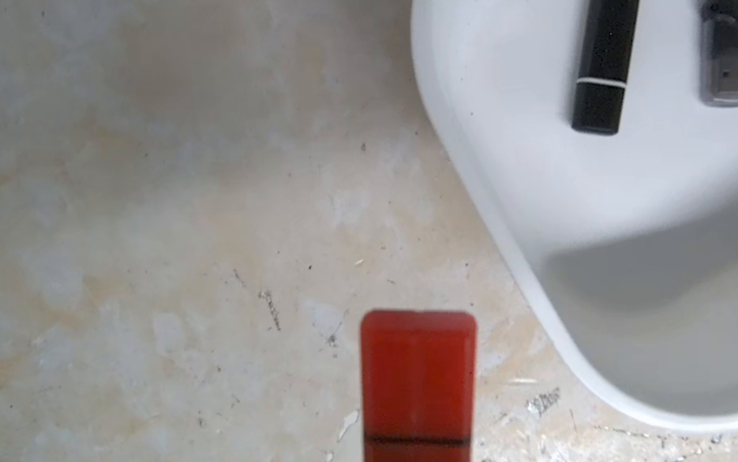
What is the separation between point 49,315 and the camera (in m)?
0.245

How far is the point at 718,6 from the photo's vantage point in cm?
18.2

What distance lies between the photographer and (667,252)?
200 millimetres

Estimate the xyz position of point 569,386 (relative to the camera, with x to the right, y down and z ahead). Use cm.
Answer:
(8.2, 5.9, 21.3)

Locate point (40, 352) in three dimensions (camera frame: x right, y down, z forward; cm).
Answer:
(-13.5, 4.8, 24.7)

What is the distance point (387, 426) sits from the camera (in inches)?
3.10

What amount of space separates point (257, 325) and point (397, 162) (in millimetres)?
85

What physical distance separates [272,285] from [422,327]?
15.9 centimetres

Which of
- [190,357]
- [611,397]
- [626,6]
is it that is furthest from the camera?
[190,357]

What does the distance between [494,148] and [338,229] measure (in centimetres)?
6.9

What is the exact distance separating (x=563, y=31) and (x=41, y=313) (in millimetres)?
236

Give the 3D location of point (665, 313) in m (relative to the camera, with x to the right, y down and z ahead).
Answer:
(0.118, 0.031, 0.202)

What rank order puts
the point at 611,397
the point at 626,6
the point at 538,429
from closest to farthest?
the point at 611,397
the point at 626,6
the point at 538,429

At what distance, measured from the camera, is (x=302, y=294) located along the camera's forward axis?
22.7cm

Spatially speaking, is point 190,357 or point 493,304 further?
point 190,357

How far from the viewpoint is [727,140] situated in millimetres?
193

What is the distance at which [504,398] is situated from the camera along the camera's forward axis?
0.218m

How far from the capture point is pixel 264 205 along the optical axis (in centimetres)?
22.6

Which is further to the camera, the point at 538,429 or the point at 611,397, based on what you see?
the point at 538,429

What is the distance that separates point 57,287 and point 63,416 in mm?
52

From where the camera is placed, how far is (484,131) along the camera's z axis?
0.682 ft

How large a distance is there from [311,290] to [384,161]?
0.057m
